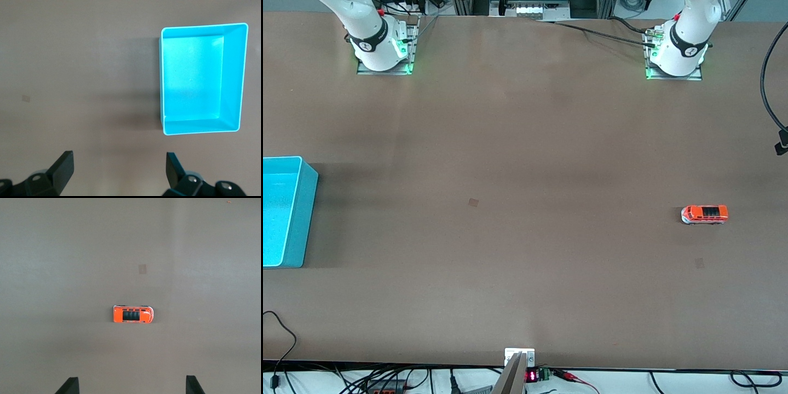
How far apart sideways are the gripper tips and the bus at <133, 314>, and in what direction (centimeters)? 2.6 left
For this image, determine the depth of the bus at <133, 314>. In centimeters, please. Leave out the unit. 53.8
